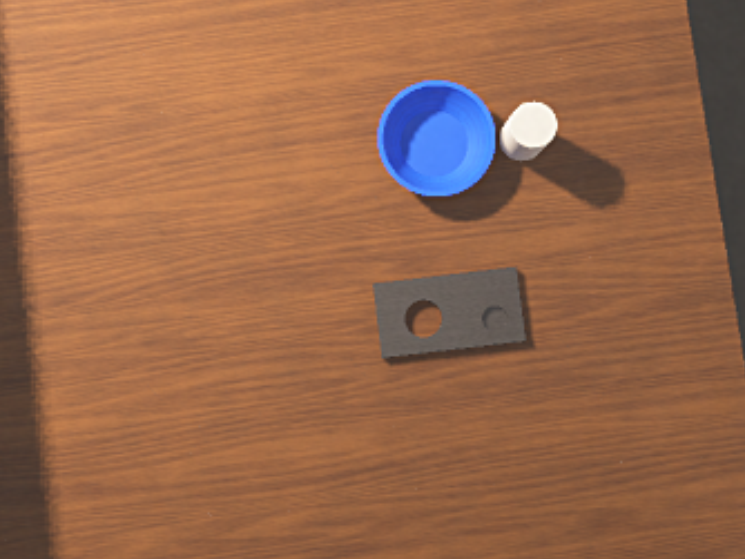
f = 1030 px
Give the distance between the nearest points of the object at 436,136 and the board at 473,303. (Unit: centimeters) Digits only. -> 7.8
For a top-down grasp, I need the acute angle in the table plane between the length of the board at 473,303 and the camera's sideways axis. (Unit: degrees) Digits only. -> 7
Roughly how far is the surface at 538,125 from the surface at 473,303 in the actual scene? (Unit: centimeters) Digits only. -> 18.4
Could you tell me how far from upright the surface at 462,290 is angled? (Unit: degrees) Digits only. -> 90
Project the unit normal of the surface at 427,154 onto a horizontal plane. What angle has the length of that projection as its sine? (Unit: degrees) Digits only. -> 0
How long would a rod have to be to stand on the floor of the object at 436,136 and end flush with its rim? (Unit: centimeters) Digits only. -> 2.7
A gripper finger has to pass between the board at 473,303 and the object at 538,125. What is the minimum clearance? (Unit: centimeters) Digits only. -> 10.7
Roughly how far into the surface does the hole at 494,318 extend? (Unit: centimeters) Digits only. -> 0.5
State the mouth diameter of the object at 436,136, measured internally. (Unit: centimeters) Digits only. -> 10.5
